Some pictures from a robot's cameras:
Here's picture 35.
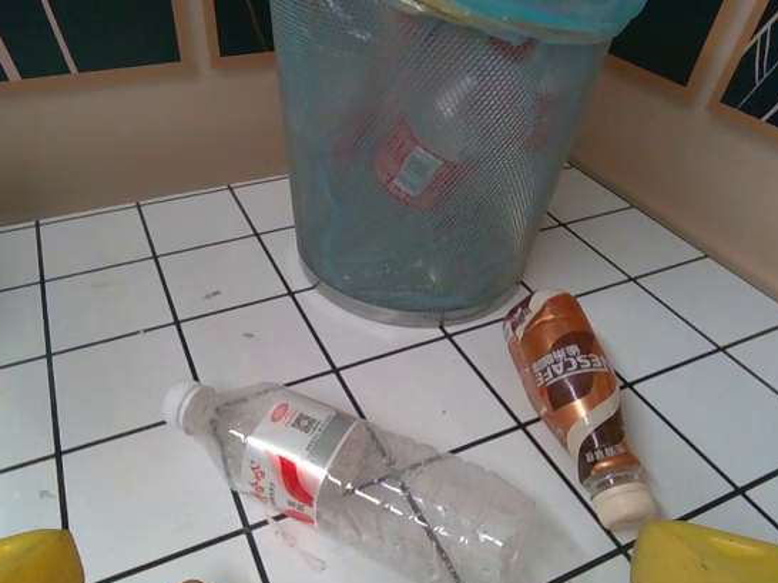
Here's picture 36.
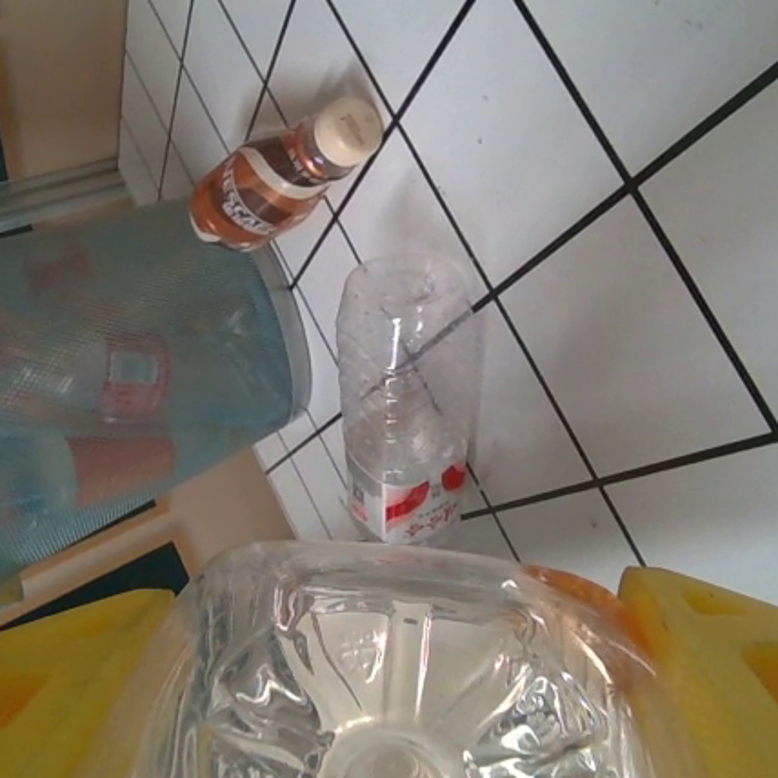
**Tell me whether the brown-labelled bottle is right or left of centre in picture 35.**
Right

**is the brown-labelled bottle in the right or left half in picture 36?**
Left

